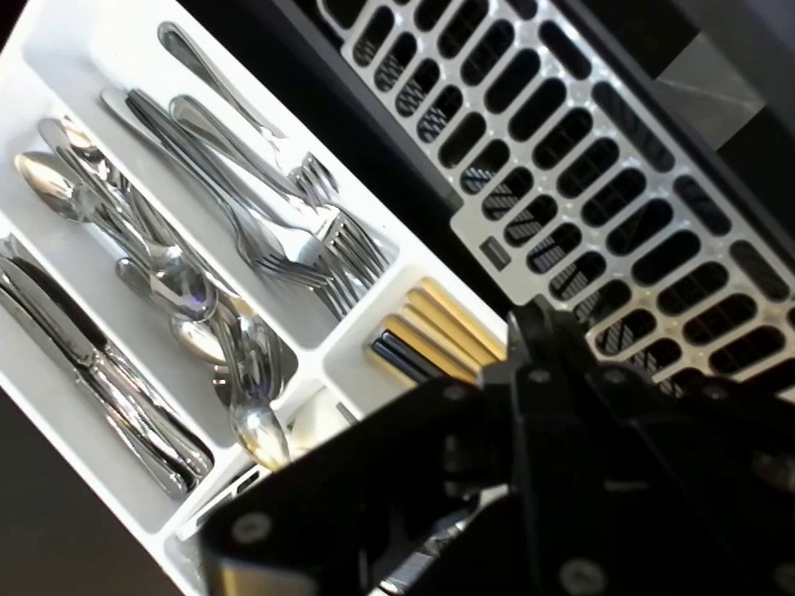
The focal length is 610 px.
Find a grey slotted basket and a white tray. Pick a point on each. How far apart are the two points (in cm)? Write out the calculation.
Grey slotted basket: at (597, 224), depth ≈ 19.6 cm
White tray: at (82, 48), depth ≈ 40.3 cm
Offset across the image ≈ 32.0 cm
Depth offset = 40.3 - 19.6 = 20.7 cm
Distance = sqrt(offset across the image^2 + depth offset^2) = sqrt(32.0^2 + 20.7^2) = 38.1 cm
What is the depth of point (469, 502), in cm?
12.6
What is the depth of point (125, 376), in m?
0.435
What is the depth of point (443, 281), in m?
0.352
